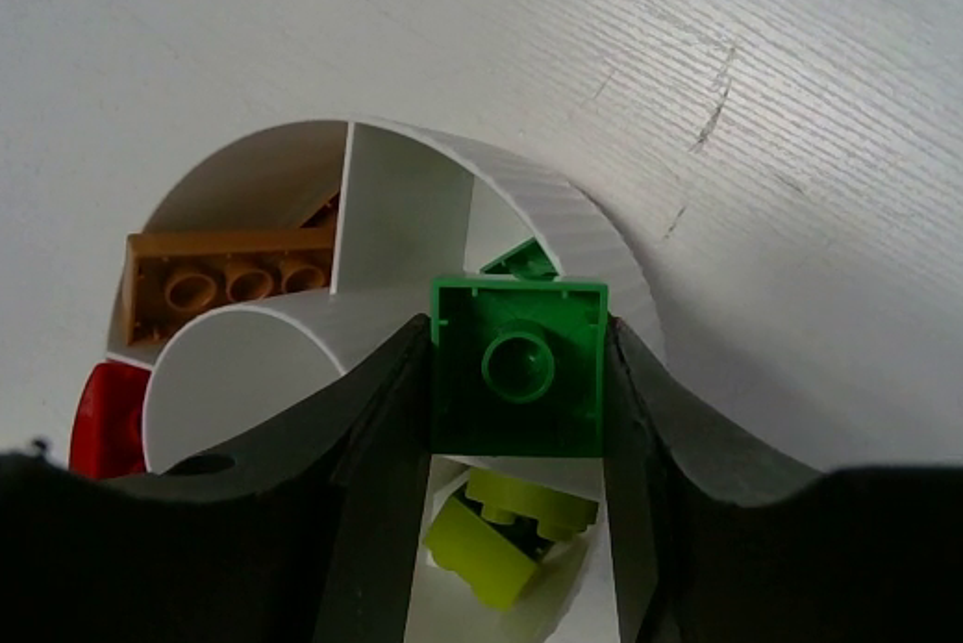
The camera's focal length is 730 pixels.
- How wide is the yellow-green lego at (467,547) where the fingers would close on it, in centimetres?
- I'd put it at 1.7 cm.
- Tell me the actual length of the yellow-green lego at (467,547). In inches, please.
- It's 1.2 in long.
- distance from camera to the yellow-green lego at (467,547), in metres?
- It's roughly 0.205 m from the lens.
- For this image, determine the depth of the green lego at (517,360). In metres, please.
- That's 0.136 m.
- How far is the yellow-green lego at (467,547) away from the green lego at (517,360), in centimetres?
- Roughly 9.6 cm in a straight line.
